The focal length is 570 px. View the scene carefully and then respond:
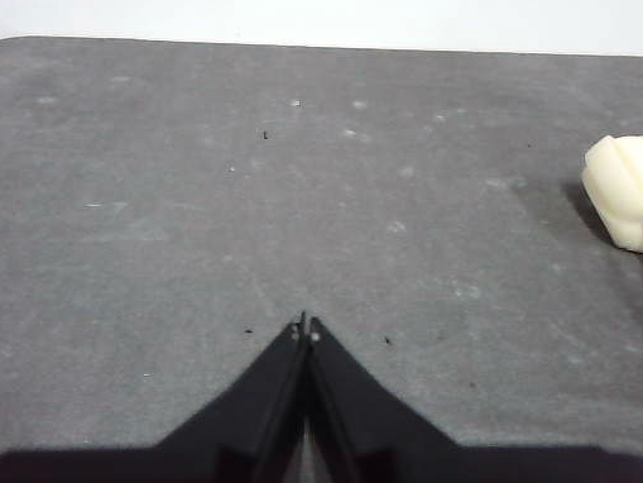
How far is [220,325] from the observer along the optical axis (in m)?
0.298

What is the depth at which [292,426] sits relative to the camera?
0.354 feet

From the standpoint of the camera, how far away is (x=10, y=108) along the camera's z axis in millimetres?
516

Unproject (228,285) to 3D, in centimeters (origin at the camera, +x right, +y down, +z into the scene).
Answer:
(-5.3, 2.5, 32.6)

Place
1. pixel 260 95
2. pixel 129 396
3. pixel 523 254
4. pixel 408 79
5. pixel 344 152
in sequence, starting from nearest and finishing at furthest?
pixel 129 396, pixel 523 254, pixel 344 152, pixel 260 95, pixel 408 79

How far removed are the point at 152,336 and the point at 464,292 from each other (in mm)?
175

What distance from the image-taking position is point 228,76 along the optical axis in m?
0.620

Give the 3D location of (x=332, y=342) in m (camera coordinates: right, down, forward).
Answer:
(0.002, 0.020, 0.116)

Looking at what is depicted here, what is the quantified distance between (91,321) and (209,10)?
1.698 feet

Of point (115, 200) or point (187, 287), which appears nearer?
point (187, 287)

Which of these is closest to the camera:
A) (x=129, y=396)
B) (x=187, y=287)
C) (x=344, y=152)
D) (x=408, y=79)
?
(x=129, y=396)

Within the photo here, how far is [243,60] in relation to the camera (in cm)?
66.9

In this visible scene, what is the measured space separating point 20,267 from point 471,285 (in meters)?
0.261

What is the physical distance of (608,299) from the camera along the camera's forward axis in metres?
0.339

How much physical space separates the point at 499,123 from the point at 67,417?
0.456 m

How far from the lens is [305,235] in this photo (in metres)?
0.372

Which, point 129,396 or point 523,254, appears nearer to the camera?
point 129,396

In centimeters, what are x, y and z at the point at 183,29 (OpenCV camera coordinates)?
(-17.2, -26.5, 70.7)

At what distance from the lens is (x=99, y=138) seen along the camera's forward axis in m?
0.476

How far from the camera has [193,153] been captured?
1.515ft

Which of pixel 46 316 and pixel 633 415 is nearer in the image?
pixel 633 415

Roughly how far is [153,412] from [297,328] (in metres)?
0.154

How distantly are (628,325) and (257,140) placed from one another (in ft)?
1.015
